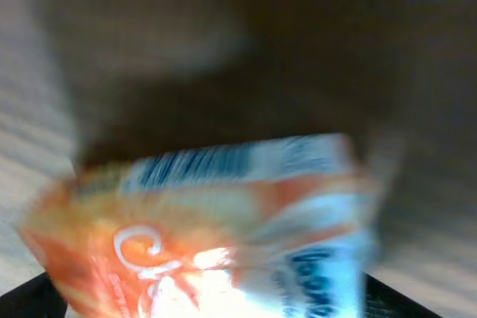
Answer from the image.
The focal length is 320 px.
The packet located at <201, 245> — how much sideways and how much up or down to line up, in centimeters? Leave out the unit. Positive means right and down.
0.1, -2.8

